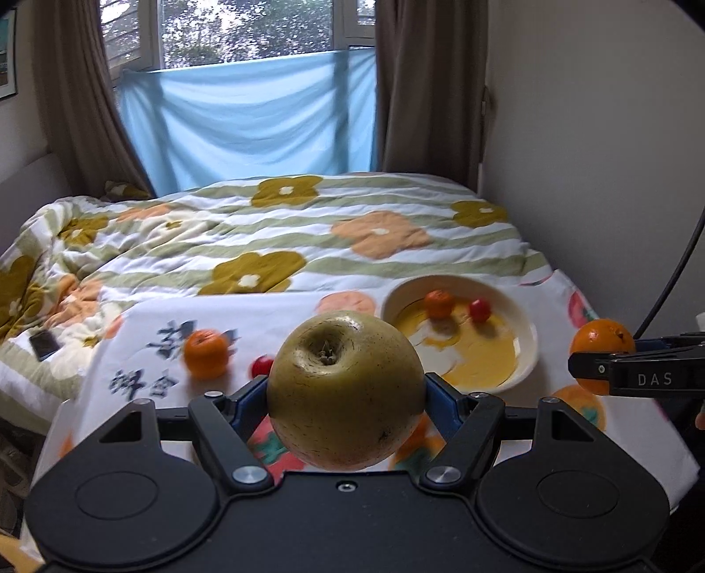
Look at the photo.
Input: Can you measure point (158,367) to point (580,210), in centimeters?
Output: 115.4 cm
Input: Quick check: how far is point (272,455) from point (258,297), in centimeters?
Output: 24.1 cm
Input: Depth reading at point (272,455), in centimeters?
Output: 28.1 cm
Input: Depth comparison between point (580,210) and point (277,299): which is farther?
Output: point (580,210)
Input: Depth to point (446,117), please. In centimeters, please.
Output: 132.0 cm
